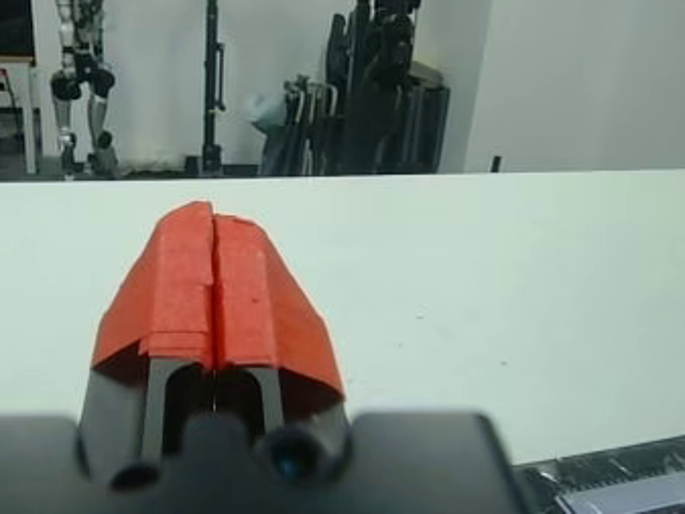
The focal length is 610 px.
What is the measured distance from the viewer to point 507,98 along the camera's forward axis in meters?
2.70

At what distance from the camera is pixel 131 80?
2614mm

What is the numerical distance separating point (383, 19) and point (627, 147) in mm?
1652

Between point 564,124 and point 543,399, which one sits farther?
point 564,124

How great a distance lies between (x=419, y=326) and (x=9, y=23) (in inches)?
124.38

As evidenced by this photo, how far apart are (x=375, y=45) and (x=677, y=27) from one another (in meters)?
1.64

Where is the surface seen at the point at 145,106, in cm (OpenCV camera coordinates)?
(-87.7, -68.1, 266.3)

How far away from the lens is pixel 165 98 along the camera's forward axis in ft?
8.77

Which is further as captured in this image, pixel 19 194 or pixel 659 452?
pixel 19 194

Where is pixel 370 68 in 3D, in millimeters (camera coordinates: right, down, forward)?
(73, -516, 1747)

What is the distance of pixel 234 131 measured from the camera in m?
2.81

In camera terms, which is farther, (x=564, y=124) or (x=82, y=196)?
(x=564, y=124)

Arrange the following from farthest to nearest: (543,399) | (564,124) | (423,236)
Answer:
(564,124) > (423,236) > (543,399)

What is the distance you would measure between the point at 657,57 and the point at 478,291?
109.33 inches

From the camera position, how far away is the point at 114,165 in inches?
102.91

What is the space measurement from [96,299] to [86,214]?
7.31 inches

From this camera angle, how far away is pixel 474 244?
20.38 inches

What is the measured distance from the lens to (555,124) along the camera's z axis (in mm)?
2799

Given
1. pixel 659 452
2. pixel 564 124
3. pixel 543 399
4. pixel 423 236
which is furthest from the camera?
pixel 564 124

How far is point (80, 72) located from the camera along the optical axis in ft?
7.77

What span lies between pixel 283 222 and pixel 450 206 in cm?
18.1

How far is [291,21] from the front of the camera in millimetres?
2735

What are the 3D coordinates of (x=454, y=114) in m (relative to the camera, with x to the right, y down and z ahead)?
(0.458, -0.598, 2.765)
